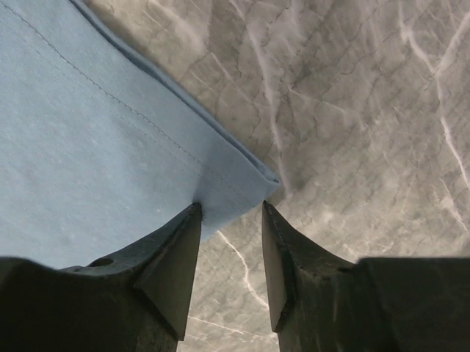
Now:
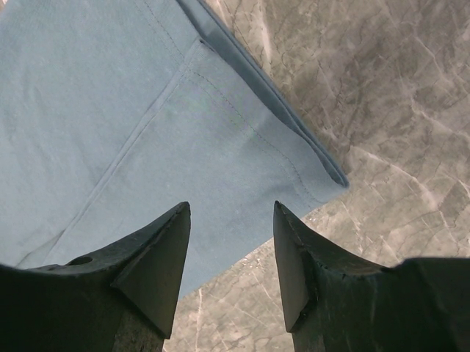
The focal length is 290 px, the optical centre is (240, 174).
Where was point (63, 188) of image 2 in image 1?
out of view
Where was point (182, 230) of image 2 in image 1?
on the gripper
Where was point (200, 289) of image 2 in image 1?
out of view
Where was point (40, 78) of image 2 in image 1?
out of view
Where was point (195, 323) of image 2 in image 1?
out of view
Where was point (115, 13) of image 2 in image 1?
out of view
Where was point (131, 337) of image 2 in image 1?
on the gripper
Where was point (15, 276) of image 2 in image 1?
on the gripper
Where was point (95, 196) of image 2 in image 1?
out of view
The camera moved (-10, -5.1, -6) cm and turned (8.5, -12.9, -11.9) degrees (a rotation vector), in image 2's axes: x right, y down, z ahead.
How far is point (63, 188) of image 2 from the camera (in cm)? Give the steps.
Match in image 1: out of view, so can't triangulate
Estimated depth ≈ 24.7 cm
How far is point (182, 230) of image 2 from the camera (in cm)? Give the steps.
Match in image 1: it moves with the camera, so can't triangulate
Estimated depth ≈ 13.0 cm
